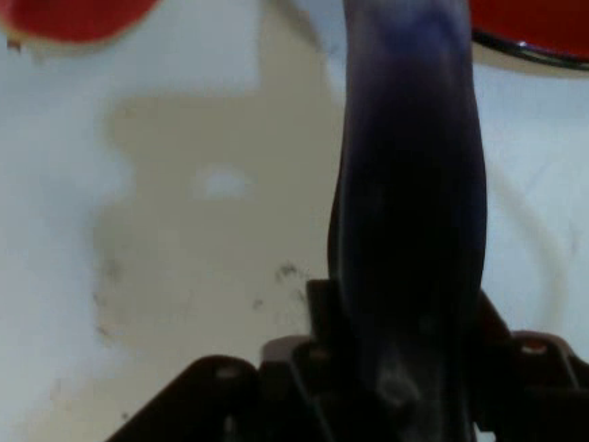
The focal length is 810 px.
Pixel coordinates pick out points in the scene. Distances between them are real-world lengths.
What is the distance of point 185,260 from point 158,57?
82 mm

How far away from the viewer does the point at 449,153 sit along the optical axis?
0.153 metres

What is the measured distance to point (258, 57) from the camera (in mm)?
321

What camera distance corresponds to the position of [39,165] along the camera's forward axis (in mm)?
328

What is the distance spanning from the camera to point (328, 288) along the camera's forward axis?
0.167 m

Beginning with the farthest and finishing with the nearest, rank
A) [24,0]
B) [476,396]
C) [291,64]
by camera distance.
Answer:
[291,64]
[24,0]
[476,396]

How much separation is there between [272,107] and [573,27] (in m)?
0.113

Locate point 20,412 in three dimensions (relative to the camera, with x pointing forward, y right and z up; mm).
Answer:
(336, -113, -79)

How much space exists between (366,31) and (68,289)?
212 millimetres

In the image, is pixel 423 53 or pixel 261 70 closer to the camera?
pixel 423 53

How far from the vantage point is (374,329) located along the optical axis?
0.152 m

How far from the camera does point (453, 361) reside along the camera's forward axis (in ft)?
0.494

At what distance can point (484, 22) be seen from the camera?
0.926 feet

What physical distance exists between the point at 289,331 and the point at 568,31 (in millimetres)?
152

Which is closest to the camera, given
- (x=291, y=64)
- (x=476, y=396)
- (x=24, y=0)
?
(x=476, y=396)

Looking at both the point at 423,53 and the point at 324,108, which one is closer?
the point at 423,53

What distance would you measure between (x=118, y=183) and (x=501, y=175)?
0.495ft

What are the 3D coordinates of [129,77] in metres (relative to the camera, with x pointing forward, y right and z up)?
(0.324, -0.067, 0.058)

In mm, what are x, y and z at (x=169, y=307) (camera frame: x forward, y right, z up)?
(330, -51, -35)

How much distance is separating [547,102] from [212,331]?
15.8 centimetres

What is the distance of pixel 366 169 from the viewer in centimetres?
15.6

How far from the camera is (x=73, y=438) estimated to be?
336mm

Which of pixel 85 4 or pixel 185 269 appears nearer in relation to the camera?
pixel 85 4
